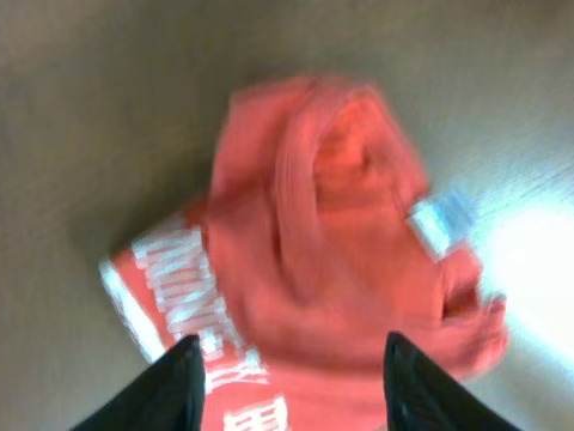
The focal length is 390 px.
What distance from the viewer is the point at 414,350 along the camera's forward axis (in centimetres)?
8.1

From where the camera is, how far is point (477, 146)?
282mm

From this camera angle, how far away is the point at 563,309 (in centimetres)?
30.1

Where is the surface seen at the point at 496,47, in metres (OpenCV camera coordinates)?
(0.152, -0.122, 0.276)

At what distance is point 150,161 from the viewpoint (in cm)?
26.9

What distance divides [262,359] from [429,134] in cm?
19.3

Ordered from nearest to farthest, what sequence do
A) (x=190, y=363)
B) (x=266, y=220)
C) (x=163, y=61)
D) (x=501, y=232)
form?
1. (x=190, y=363)
2. (x=266, y=220)
3. (x=163, y=61)
4. (x=501, y=232)

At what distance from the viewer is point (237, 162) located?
0.247 meters

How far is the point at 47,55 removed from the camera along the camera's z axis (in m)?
0.258

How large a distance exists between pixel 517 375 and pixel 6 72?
0.433m

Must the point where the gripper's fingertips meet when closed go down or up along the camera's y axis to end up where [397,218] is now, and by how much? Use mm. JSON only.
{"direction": "up", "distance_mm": 32}

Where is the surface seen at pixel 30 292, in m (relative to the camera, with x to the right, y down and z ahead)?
(-0.179, 0.054, 0.273)

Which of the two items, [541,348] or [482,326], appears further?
[541,348]

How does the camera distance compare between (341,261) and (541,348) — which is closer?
(341,261)

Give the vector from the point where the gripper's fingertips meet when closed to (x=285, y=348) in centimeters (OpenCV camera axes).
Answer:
(-0.2, 4.6, 13.6)

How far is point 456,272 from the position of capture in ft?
0.832

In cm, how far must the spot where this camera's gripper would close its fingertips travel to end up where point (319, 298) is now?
14.3

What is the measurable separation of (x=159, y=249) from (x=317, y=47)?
0.562 feet

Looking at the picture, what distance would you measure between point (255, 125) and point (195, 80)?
0.189 feet

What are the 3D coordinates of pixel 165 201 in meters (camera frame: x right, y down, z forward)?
(-0.084, -0.010, 0.273)

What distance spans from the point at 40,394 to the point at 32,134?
184 mm

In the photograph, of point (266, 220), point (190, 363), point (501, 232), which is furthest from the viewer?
point (501, 232)

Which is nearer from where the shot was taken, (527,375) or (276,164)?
(276,164)

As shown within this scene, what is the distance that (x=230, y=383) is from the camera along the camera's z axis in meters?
0.227

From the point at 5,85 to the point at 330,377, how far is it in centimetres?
28.1

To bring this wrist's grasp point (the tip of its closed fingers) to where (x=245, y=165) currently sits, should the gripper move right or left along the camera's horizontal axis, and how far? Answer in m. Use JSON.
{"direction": "left", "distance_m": 0.027}

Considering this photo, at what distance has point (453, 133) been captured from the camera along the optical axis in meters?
0.280
